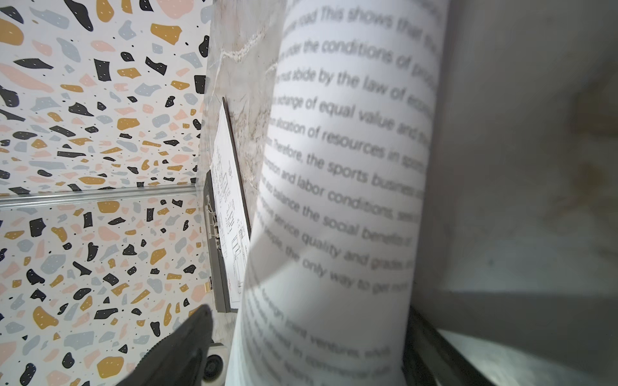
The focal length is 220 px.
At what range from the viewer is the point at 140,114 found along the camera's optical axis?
1.888ft

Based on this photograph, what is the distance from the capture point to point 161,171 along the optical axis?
0.818 meters

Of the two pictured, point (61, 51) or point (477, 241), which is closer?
point (477, 241)

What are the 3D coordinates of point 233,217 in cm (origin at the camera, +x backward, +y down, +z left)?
(-35.7, 3.9, 12.6)

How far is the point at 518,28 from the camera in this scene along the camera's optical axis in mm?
58

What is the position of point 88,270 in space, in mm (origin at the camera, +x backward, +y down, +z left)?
(-725, 248, 751)

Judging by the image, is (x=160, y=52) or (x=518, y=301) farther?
(x=160, y=52)

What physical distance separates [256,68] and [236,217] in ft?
0.661

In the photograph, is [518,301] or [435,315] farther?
[435,315]

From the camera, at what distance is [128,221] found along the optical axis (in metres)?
0.823

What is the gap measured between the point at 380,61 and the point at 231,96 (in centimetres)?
30.5

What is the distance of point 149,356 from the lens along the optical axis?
0.065 meters

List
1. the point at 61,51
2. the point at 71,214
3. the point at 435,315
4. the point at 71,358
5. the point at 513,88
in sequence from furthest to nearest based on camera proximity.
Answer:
the point at 71,214
the point at 71,358
the point at 61,51
the point at 435,315
the point at 513,88

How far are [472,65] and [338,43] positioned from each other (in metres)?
0.042

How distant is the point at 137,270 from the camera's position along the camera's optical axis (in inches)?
30.91

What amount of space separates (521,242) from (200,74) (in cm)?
63.9

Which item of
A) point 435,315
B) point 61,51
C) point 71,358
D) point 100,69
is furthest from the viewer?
point 71,358

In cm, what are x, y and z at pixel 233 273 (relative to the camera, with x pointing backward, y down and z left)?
(-38.7, 13.5, 13.6)

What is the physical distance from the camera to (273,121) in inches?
3.06

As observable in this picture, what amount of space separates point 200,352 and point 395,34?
121 millimetres

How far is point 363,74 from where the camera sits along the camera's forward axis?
61mm

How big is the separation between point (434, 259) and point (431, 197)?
0.071 feet

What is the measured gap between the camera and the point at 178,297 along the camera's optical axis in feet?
2.650
